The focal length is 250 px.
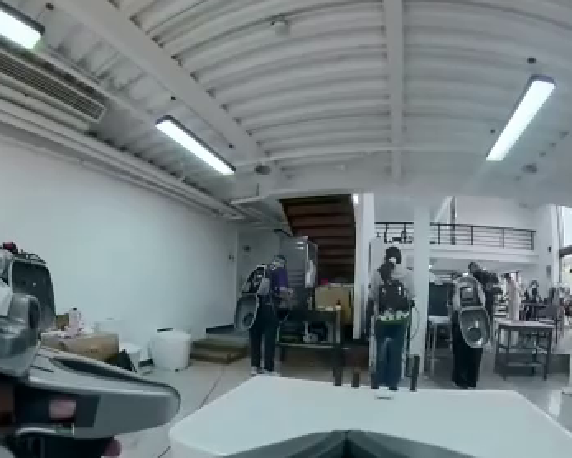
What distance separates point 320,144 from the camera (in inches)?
122.99

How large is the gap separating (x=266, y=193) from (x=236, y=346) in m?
2.43

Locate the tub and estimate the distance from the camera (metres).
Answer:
[383, 409], 0.791 metres

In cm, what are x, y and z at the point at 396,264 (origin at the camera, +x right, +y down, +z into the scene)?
(112.0, 32.6, 237.9)

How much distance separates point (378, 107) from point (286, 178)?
1.91m

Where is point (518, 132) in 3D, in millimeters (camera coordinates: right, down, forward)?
(1897, -1010, 1643)

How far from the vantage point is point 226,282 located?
4.92 m

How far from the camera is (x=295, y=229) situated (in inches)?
186.51

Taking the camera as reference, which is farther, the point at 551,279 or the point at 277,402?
the point at 551,279

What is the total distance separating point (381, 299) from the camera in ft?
7.26

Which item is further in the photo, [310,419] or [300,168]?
[300,168]

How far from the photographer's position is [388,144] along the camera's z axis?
9.427 feet

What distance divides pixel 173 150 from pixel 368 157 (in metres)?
2.49

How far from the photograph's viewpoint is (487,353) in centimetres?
241.5

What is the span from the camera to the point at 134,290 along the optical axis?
3.19m

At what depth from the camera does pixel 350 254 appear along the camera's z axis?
14.079ft

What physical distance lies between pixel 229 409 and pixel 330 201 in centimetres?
377.5

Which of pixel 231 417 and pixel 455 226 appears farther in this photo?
pixel 455 226
